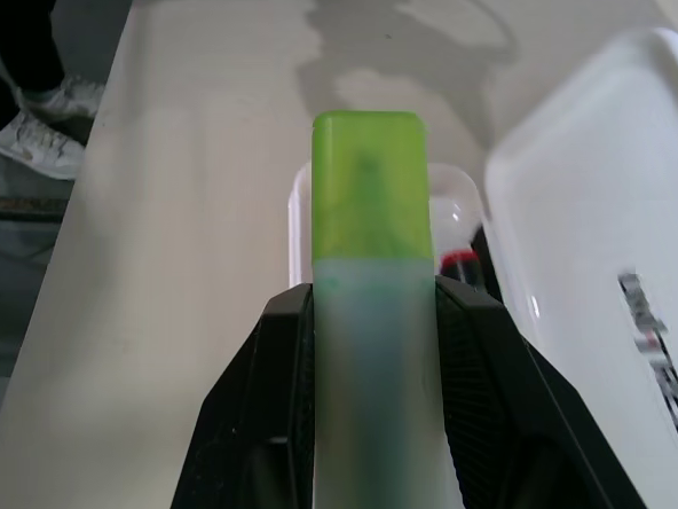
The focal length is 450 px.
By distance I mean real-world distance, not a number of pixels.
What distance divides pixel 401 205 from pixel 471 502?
5.4 centimetres

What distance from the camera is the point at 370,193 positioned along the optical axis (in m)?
0.091

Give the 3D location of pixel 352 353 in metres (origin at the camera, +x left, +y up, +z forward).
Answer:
(-0.002, -0.019, 0.085)

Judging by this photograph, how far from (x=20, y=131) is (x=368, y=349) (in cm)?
106.1

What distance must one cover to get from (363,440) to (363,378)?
11 millimetres

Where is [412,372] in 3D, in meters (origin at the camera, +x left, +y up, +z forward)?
(-0.014, -0.022, 0.084)

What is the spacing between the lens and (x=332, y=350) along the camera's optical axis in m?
0.085

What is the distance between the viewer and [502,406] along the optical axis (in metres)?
0.061

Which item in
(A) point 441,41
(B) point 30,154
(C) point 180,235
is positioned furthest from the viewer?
(B) point 30,154

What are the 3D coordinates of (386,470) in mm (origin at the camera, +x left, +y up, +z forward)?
(-9, -39, 81)

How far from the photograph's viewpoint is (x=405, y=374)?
8.4cm

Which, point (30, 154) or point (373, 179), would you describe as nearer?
point (373, 179)

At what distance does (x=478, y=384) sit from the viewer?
2.65 inches

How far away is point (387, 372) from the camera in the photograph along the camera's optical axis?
84 millimetres

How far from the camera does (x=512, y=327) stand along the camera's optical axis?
0.233 feet

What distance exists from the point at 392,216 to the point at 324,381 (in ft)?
0.114

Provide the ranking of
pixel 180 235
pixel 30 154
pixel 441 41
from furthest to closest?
1. pixel 30 154
2. pixel 441 41
3. pixel 180 235

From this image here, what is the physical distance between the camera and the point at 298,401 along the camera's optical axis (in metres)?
0.063

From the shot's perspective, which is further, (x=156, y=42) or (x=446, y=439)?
(x=156, y=42)

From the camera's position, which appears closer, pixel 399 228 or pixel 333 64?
pixel 399 228

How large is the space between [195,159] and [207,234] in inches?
1.81

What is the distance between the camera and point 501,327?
71 mm
